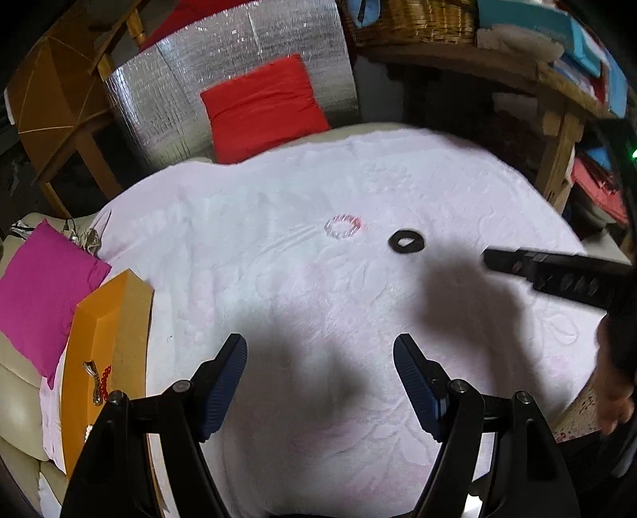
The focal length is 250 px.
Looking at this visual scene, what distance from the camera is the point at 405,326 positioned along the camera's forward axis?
225 mm

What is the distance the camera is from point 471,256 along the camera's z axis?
25.8cm

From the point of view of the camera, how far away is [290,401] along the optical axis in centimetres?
20.6

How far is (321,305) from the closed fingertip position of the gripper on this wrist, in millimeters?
130

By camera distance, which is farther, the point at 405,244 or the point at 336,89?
the point at 336,89

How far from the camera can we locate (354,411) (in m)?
0.190

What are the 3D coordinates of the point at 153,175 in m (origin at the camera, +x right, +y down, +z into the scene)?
(-0.521, -0.310, 0.604)

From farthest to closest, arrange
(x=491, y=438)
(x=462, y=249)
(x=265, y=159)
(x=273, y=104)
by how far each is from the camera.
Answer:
(x=273, y=104) > (x=265, y=159) > (x=462, y=249) > (x=491, y=438)

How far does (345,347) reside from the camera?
0.743ft

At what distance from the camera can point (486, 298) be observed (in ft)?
0.719

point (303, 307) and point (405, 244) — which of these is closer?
point (303, 307)

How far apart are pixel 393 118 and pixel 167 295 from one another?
1.128 meters

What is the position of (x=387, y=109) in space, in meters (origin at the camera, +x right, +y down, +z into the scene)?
(0.318, -0.741, 0.893)

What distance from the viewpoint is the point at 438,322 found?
21.9 cm

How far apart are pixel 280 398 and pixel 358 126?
762 mm

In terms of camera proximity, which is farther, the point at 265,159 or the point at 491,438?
the point at 265,159

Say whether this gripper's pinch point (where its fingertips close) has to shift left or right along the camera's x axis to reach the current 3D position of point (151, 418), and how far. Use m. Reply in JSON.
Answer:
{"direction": "left", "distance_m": 0.056}

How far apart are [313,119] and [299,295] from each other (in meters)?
0.700

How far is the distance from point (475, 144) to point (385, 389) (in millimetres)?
589

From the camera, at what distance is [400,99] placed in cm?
85.3

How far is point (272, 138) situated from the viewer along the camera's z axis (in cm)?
70.3

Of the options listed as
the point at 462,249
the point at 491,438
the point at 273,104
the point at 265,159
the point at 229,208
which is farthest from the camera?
the point at 273,104

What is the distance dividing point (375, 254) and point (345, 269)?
4.1cm

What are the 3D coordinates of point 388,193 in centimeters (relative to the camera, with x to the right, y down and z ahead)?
(11.2, -12.7, 36.2)

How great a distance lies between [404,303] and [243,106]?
0.840 metres

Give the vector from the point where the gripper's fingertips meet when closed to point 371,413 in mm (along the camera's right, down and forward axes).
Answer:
(47, 87, 55)

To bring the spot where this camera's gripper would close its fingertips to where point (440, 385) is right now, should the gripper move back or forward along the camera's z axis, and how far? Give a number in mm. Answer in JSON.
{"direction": "back", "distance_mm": 62}
